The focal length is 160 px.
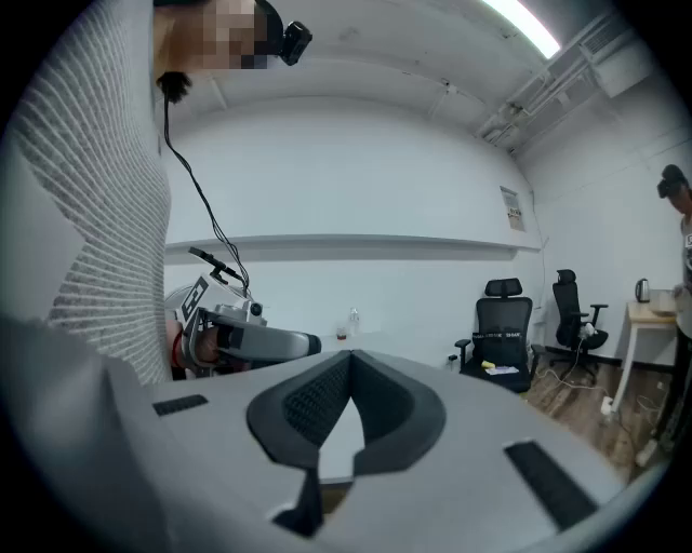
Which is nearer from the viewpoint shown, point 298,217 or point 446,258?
point 298,217

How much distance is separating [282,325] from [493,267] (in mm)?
2263

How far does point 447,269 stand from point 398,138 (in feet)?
4.547

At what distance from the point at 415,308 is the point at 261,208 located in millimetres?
1536

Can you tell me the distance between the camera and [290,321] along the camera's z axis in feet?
4.097

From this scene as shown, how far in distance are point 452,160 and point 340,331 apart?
6.711ft

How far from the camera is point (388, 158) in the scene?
4.227 ft

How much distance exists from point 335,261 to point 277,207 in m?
0.634

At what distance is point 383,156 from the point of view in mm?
1287

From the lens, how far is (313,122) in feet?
4.196

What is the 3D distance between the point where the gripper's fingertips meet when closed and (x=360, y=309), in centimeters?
123.8

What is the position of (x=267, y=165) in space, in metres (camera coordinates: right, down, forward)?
(-0.700, -0.929, 1.199)

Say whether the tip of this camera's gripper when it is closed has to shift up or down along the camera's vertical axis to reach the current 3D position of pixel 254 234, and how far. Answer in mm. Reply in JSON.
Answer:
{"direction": "up", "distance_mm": 335}

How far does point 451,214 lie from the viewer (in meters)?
1.292

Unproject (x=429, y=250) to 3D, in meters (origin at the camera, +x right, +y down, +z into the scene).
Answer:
(0.758, -0.201, 1.408)

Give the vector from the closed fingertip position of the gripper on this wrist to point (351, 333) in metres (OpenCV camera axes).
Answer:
(0.042, 0.448, 1.173)

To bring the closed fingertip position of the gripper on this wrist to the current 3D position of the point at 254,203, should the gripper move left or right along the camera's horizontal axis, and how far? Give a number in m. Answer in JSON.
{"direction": "left", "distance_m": 0.743}

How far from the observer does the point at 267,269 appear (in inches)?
49.67

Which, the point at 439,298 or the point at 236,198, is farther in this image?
the point at 439,298

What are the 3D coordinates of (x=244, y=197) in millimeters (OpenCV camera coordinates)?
(-853, -621, 1157)

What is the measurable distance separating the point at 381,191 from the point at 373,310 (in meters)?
0.982

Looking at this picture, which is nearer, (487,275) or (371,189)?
(371,189)

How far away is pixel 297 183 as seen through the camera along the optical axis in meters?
1.203

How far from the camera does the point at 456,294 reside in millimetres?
1408

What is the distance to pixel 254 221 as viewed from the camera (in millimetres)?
1145
